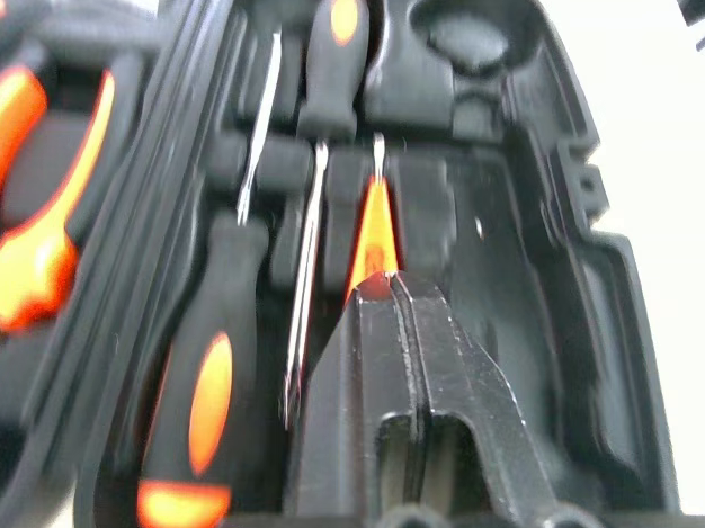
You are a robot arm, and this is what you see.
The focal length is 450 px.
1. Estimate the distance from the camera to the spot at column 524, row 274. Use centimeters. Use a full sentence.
The picture puts the spot at column 524, row 274 at a depth of 15.5cm.
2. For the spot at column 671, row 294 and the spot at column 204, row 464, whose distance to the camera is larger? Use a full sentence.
Between the spot at column 671, row 294 and the spot at column 204, row 464, the object deeper in the scene is the spot at column 671, row 294.
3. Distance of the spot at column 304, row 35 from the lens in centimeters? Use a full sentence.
The scene depth at the spot at column 304, row 35 is 18.9cm.
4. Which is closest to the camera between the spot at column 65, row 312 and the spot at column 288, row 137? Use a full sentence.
Of the spot at column 65, row 312 and the spot at column 288, row 137, the shallower in depth is the spot at column 65, row 312.
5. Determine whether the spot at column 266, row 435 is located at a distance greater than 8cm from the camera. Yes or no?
yes
